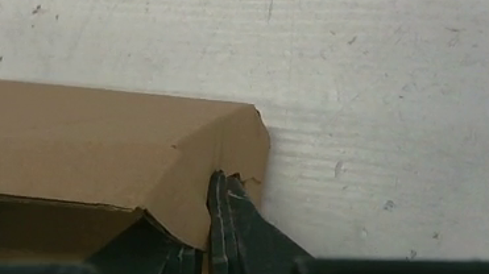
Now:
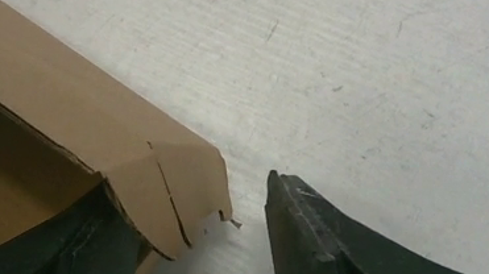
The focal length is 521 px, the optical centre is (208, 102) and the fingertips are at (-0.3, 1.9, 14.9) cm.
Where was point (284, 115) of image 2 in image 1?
[309, 85]
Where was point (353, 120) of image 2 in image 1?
[378, 65]
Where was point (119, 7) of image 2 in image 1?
[122, 43]
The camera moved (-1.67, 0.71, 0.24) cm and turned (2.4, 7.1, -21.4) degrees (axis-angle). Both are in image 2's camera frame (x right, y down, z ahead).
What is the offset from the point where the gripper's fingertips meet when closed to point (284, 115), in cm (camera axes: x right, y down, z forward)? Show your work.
In image 1: (309, 85)
Lens distortion: small
Without the rotation = (309, 85) rotated by (-2.4, -7.1, 21.4) degrees = (240, 132)
Parallax in x = 240 - 284 = -44 px
Pixels from centre = 240 - 208 = 32 px
Depth = (focal length * move right - pixels from centre * move ahead) / parallax = (521 * (-1.67) - 32 * 0.24) / (-44) = (-870.07 - 7.68) / (-44) = -877.75 / (-44) = 19.9 cm
Right of the camera = (x - centre x) * depth / focal length = (284 - 208) * 19.9 / 521 = 2.9 cm
Down from the camera = (y - centre y) * depth / focal length = (115 - 102) * 19.9 / 521 = 0.5 cm
Offset = (right, down, depth) - fingertips = (2.9, 0.5, 19.9) - (-0.3, 1.9, 14.9) = (3.2, -1.4, 5.0) cm
Between the fingers? no
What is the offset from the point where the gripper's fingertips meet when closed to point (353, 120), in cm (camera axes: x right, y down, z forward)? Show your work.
In image 1: (378, 65)
Lens distortion: small
Without the rotation = (378, 65) rotated by (-2.4, -7.1, 21.4) degrees = (308, 138)
Parallax in x = 308 - 353 = -45 px
Pixels from centre = 308 - 208 = 100 px
Depth = (focal length * move right - pixels from centre * move ahead) / parallax = (521 * (-1.67) - 100 * 0.24) / (-45) = (-870.07 - 24) / (-45) = -894.07 / (-45) = 19.9 cm
Right of the camera = (x - centre x) * depth / focal length = (353 - 208) * 19.9 / 521 = 5.5 cm
Down from the camera = (y - centre y) * depth / focal length = (120 - 102) * 19.9 / 521 = 0.7 cm
Offset = (right, down, depth) - fingertips = (5.5, 0.7, 19.9) - (-0.3, 1.9, 14.9) = (5.8, -1.2, 5.0) cm
Between the fingers? no
